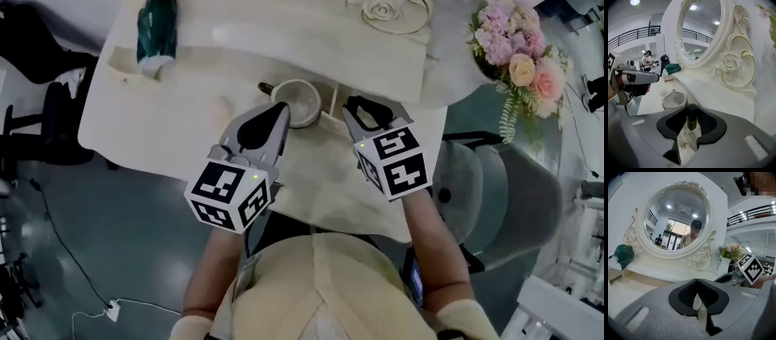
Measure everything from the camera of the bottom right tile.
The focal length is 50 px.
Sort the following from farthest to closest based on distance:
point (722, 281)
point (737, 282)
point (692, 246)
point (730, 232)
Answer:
point (730, 232)
point (692, 246)
point (722, 281)
point (737, 282)

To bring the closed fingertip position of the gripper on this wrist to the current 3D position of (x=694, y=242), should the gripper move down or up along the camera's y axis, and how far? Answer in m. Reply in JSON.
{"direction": "up", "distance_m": 0.130}

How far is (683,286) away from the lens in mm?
72

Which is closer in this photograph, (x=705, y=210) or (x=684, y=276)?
(x=684, y=276)

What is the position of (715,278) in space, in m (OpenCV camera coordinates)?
(0.151, 0.153, 0.292)

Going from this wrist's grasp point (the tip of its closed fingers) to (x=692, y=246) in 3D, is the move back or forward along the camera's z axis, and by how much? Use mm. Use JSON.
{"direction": "forward", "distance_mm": 183}

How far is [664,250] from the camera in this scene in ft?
0.88

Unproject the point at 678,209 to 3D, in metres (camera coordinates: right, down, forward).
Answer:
(-0.115, -0.365, 0.303)

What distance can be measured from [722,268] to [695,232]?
319 millimetres

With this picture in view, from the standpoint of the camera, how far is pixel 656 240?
0.28m

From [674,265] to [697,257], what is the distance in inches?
5.91

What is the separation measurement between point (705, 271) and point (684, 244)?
0.794 feet

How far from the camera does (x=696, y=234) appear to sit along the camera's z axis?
31.0 cm

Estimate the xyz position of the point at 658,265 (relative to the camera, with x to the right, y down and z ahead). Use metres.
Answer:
(-0.198, 0.055, 0.260)

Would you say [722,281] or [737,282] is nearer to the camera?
[737,282]

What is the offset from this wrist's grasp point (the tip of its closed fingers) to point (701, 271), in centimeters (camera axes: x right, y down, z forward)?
(4.8, 5.9, 23.9)

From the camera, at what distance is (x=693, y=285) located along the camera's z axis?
85mm

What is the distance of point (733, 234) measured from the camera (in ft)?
6.37

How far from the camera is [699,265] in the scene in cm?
33.3

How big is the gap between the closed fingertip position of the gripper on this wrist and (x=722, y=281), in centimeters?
15.3

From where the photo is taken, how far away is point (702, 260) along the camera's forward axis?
316 mm

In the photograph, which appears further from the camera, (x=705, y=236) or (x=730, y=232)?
(x=730, y=232)

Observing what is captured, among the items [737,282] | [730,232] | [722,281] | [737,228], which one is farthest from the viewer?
[730,232]

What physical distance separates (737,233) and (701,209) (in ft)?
8.86

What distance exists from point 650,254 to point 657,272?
4.95 inches

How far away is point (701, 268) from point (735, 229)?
2.87m

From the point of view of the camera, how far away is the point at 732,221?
2.05 meters
